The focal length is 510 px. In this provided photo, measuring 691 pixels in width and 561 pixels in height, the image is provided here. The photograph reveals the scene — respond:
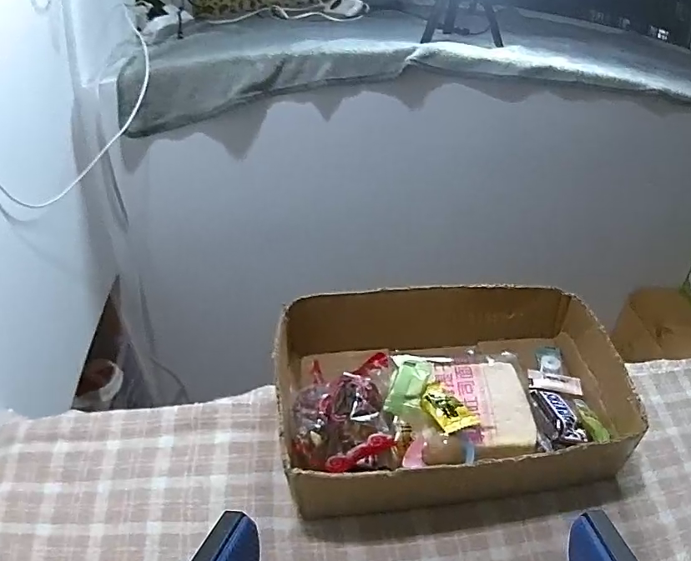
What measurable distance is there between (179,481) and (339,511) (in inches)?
5.03

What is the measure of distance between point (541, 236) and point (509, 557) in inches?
26.02

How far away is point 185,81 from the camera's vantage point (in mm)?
649

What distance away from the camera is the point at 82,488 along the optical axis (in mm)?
346

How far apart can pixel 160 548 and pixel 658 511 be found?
0.378 metres

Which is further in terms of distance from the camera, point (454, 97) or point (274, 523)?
point (454, 97)

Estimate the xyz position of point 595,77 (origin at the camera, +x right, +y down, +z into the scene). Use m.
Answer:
(0.363, -0.329, 0.680)

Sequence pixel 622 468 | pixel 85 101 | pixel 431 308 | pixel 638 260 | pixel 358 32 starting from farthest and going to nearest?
1. pixel 638 260
2. pixel 358 32
3. pixel 85 101
4. pixel 431 308
5. pixel 622 468

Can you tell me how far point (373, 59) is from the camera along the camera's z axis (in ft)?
2.160

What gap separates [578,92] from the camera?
70.1 cm

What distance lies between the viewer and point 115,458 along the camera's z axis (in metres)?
0.368

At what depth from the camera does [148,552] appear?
305 millimetres

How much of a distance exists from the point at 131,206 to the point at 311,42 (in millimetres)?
359

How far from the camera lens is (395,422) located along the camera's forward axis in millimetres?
339

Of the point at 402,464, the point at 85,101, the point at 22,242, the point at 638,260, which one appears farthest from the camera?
the point at 638,260

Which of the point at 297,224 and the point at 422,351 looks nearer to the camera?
the point at 422,351

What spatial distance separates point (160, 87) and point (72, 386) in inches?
16.19

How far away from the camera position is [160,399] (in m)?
0.993

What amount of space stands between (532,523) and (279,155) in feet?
1.953

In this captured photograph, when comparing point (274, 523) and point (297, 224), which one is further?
point (297, 224)

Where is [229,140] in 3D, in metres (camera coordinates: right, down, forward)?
(-0.168, -0.206, 0.714)

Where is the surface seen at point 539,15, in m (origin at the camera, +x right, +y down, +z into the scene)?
(0.531, -0.819, 1.310)

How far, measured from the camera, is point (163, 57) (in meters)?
0.672
